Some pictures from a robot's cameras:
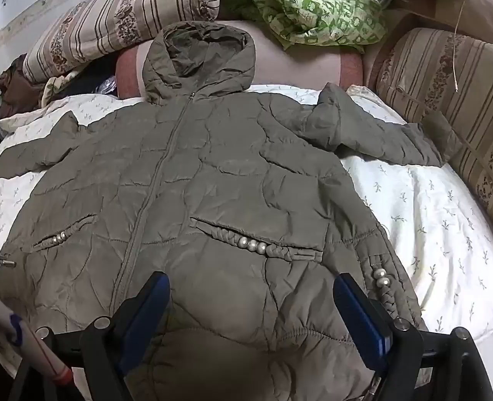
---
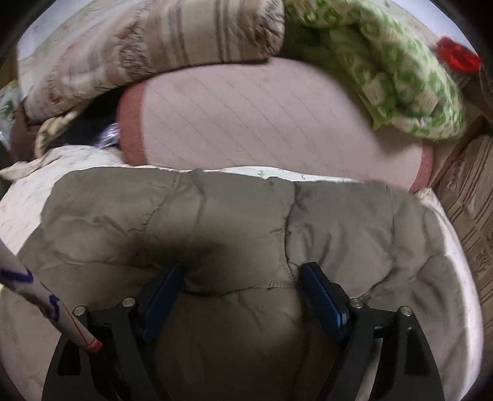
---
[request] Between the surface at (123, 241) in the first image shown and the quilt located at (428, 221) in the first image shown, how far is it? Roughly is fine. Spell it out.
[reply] Four hundred three millimetres
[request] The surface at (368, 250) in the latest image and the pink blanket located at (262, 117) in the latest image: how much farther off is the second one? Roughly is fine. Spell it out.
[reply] One hundred eighty-three millimetres
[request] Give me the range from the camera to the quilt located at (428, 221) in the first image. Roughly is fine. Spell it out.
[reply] Two hundred seventy-one millimetres
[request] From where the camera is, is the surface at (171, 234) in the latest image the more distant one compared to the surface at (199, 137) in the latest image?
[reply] Nope
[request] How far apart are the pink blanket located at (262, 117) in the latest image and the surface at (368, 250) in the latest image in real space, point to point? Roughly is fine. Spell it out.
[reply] Two hundred sixty-eight millimetres
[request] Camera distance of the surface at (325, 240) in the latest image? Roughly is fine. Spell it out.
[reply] One hundred fifteen millimetres
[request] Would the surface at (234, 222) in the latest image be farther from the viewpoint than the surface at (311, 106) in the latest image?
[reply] Nope
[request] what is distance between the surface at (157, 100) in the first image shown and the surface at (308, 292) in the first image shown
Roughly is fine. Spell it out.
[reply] Five hundred twenty-six millimetres
